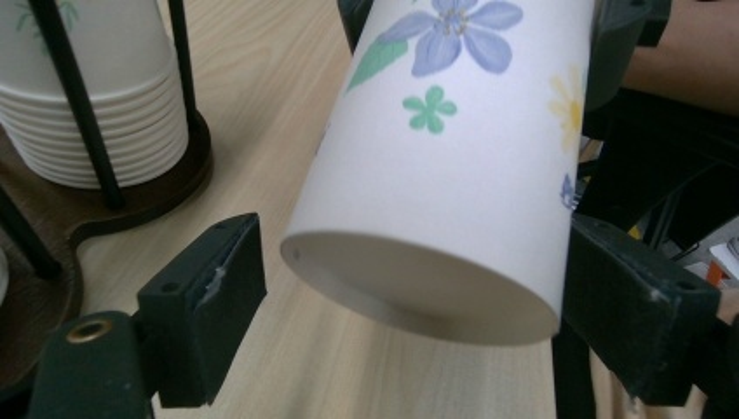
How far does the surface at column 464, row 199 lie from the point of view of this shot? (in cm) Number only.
6.5

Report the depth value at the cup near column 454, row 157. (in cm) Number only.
6.7

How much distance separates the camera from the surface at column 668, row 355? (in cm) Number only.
6.5

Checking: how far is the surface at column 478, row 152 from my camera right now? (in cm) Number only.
6.7

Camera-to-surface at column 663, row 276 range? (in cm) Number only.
6.7

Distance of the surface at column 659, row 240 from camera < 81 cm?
No

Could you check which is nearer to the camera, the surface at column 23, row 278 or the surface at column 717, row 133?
surface at column 23, row 278

